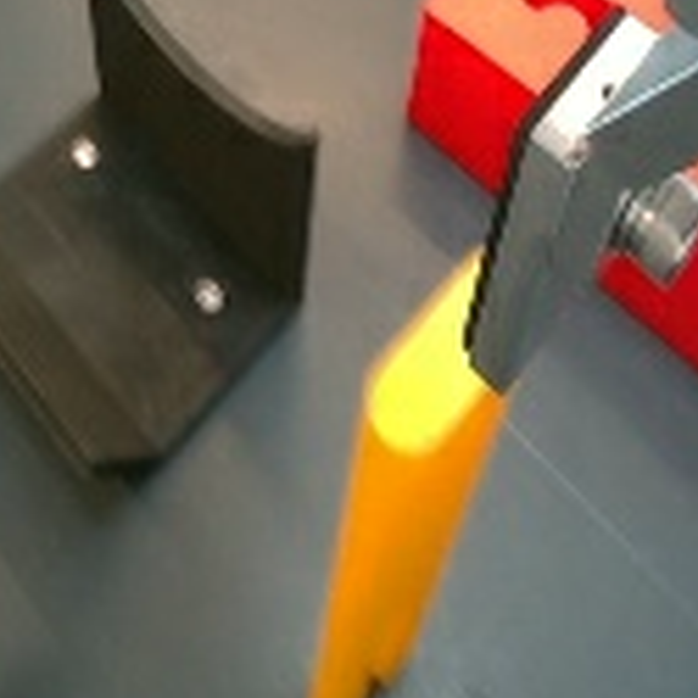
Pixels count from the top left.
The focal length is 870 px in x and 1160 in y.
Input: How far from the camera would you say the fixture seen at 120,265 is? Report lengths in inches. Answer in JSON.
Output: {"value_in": 13.2}
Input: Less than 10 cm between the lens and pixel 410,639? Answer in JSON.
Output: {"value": false}
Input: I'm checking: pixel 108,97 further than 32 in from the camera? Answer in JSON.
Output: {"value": false}
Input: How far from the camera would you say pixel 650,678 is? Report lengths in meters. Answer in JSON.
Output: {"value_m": 0.303}
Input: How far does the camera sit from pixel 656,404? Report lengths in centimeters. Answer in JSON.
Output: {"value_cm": 34.6}
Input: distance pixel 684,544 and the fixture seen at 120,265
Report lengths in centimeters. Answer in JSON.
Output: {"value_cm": 22.1}
